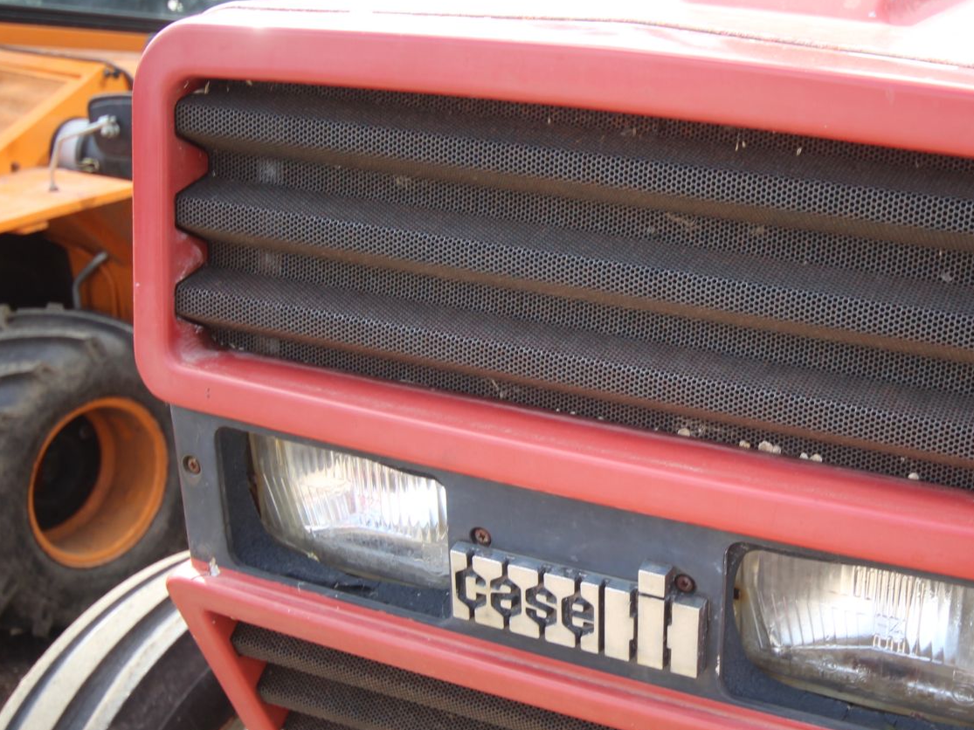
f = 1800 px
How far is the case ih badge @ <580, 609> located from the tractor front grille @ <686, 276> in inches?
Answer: 8.0 in.
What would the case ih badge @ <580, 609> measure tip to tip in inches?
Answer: 5.6 in.
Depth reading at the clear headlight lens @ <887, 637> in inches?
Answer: 38.5 in.
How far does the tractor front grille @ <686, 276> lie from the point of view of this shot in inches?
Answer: 36.9 in.
